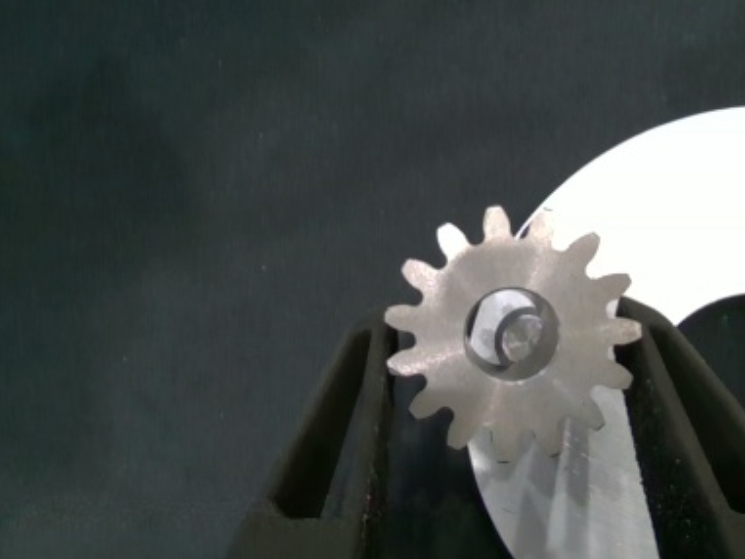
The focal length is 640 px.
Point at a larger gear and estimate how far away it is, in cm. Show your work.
Position in the image: (517, 329)
Endpoints: (486, 427), (545, 216)
Size in pixels = √((545 − 486)² + (427 − 216)²) = 219 px
True size ≈ 3.5 cm
Depth = focal length × true size ÷ size in pixels = 640 × 3.5 ÷ 219 = 10.2 cm
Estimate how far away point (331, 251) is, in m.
0.169
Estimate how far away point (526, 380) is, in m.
0.102
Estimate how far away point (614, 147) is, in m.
0.149
